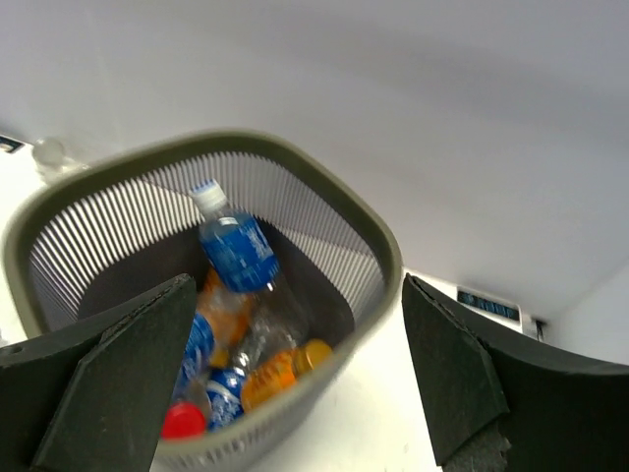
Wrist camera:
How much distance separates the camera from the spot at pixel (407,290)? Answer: 14.3cm
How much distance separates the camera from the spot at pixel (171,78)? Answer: 55.5cm
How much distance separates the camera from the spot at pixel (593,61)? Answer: 39.2cm
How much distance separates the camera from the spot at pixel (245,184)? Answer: 40.9cm
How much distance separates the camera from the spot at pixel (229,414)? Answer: 42.6cm
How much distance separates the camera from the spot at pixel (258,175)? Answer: 39.9cm
